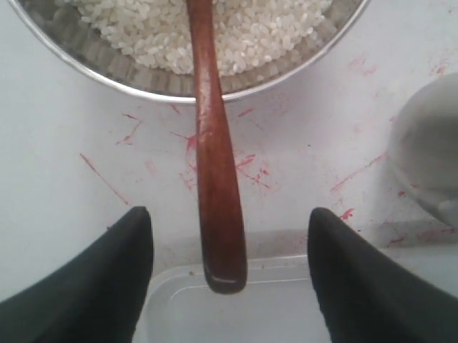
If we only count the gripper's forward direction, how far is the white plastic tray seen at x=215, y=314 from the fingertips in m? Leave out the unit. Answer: 0.062
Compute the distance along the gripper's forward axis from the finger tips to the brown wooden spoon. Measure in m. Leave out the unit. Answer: 0.005
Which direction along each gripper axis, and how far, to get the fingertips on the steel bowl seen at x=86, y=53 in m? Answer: left by 0.050; up by 0.062; forward by 0.033
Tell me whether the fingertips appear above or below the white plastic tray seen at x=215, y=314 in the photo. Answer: above
